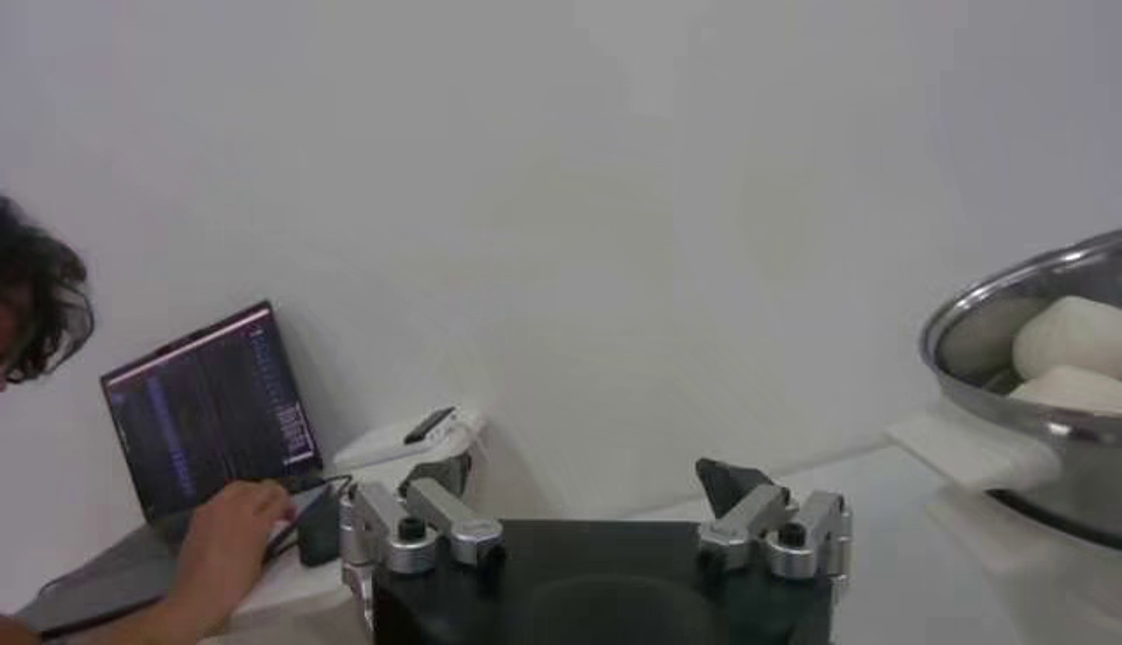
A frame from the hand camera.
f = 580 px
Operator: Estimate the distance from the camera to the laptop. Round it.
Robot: 0.83 m
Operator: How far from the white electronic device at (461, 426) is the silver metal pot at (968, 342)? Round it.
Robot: 0.53 m
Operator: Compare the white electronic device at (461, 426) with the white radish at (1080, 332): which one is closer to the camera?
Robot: the white radish
